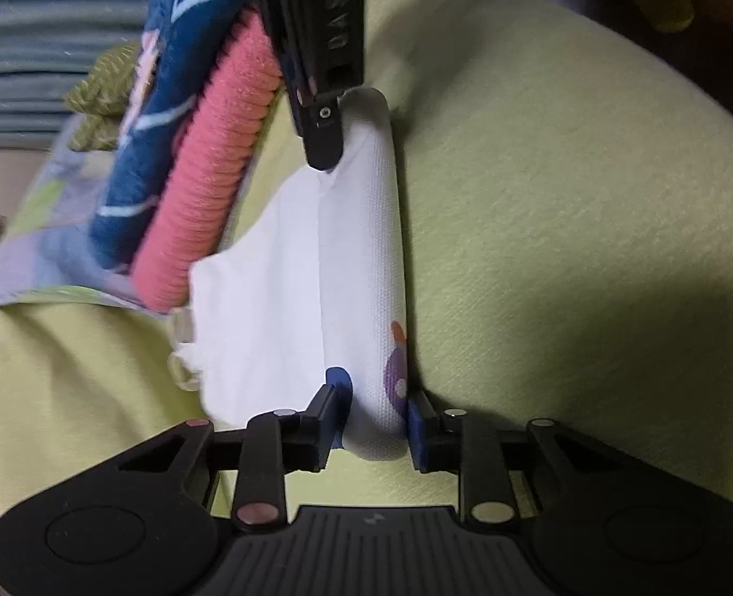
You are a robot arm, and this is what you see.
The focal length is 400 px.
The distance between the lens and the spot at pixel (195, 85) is 0.334 m.
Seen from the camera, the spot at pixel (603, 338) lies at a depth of 0.098 m.
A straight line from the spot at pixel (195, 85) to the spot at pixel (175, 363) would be 0.285 m long.
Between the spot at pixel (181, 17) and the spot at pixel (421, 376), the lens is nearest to the spot at pixel (421, 376).
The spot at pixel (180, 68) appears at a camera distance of 0.306 m.
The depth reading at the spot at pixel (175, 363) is 0.383 m.
